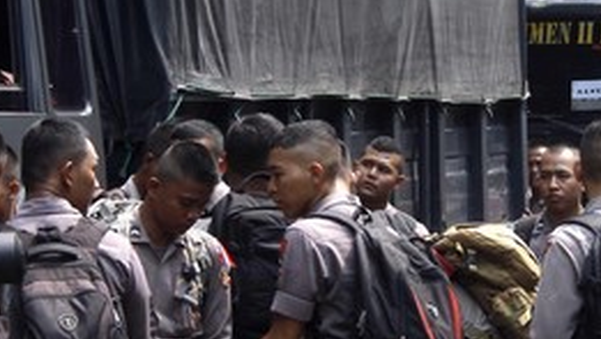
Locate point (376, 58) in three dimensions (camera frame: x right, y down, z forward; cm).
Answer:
(39, -56, 1226)

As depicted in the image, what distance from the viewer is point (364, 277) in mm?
6971

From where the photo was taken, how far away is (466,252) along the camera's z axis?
8.16 m

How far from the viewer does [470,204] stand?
13.5 meters

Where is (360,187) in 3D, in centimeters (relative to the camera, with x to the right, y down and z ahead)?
(22, 7, 895)

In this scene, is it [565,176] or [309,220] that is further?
[565,176]

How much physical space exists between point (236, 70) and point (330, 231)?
12.5 feet

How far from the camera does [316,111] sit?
11.6 meters

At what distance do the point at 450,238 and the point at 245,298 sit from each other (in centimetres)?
77

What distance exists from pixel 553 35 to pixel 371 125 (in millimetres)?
4913

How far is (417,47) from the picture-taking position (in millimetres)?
12788

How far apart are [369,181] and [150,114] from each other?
1598mm

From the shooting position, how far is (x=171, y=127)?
830 centimetres

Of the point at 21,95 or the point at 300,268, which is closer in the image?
the point at 300,268

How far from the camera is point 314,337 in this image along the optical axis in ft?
23.4

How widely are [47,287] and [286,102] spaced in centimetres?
495

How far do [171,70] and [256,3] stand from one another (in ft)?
3.03

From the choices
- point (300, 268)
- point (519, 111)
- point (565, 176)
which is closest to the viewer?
point (300, 268)

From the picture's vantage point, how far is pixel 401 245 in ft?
23.5

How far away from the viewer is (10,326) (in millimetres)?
6437

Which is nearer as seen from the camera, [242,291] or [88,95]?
[242,291]

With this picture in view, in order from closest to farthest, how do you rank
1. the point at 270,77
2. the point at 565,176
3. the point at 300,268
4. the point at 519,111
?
the point at 300,268 → the point at 565,176 → the point at 270,77 → the point at 519,111

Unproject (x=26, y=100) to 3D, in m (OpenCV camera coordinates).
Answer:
(-1.08, -0.27, 9.43)
